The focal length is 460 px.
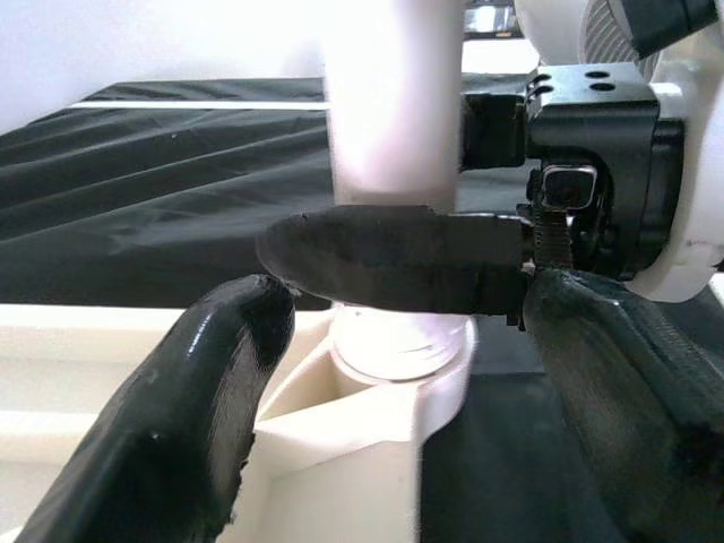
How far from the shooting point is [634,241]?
0.122 m

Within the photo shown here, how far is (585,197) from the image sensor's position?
0.119 m

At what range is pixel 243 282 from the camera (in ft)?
0.301

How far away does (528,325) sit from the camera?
3.96 inches

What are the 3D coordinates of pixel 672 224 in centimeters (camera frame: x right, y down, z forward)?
(7.8, -1.2, 11.7)

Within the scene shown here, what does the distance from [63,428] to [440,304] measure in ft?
0.430

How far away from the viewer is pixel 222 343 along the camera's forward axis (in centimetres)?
6.8

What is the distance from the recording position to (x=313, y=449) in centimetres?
14.2

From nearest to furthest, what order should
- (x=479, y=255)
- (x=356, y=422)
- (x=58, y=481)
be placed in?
1. (x=58, y=481)
2. (x=479, y=255)
3. (x=356, y=422)

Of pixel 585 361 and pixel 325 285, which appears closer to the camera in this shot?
pixel 585 361

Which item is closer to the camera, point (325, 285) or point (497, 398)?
point (325, 285)

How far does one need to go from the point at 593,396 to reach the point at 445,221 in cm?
4.8

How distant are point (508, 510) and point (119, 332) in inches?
6.05

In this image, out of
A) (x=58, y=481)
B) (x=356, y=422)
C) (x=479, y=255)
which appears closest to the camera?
(x=58, y=481)

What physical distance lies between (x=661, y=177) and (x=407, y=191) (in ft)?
0.206

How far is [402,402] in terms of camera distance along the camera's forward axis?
0.143m

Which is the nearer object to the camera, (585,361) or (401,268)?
(585,361)

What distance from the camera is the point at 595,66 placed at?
0.135m

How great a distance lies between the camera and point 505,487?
0.497 ft

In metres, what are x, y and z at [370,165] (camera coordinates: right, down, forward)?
(0.001, -0.024, 0.106)

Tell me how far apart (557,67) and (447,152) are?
60 mm

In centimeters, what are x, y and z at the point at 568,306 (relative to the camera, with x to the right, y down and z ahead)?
(3.5, 0.6, 8.0)
